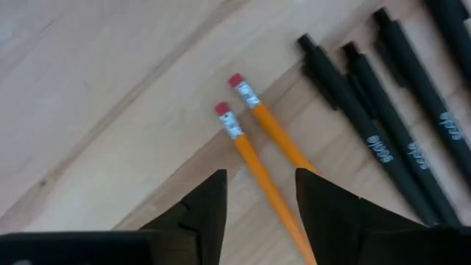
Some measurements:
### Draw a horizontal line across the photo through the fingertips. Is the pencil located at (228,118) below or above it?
Above.

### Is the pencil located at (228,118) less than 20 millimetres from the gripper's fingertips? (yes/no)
No.

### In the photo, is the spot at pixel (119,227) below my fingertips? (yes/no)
Yes.

